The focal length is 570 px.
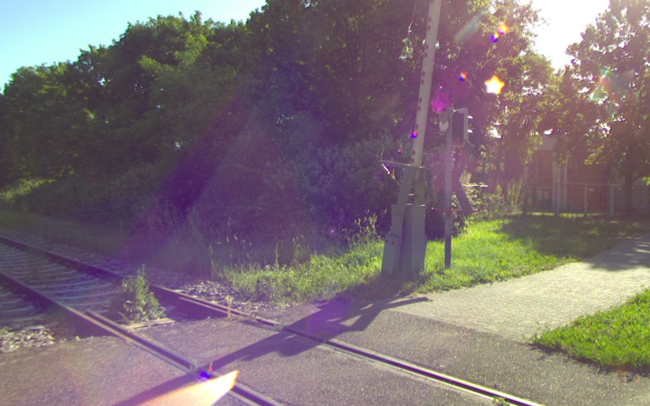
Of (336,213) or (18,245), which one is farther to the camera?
(18,245)

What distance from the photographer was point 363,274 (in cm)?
952

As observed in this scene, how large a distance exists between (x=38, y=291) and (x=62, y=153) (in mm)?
37580

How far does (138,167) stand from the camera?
3316 centimetres

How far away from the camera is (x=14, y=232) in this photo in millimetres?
21645

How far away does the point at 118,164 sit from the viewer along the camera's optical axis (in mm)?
33349

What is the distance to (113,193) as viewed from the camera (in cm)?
2963

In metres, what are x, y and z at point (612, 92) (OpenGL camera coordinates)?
(15.53, 5.69, -29.92)

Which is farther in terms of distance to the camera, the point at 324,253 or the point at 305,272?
the point at 324,253

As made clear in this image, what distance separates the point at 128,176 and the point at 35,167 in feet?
54.9

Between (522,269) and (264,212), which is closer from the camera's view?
(522,269)

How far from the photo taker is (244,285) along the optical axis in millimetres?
9248

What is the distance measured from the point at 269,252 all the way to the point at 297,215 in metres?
2.68

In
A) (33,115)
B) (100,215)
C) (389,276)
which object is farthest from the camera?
(33,115)

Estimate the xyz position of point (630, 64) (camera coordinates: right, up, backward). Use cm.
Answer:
(1583, 691, -2867)

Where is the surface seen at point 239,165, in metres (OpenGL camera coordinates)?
(-2.60, 1.10, -17.55)

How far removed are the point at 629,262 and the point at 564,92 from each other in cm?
2306

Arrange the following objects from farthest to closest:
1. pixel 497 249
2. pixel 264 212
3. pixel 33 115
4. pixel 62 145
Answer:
pixel 33 115 → pixel 62 145 → pixel 264 212 → pixel 497 249

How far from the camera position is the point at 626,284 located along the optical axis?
889 cm

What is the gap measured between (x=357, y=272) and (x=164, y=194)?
12772mm

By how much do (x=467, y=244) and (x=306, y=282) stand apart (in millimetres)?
6464

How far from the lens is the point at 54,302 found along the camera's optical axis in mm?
8186

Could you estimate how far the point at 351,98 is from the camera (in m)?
26.1
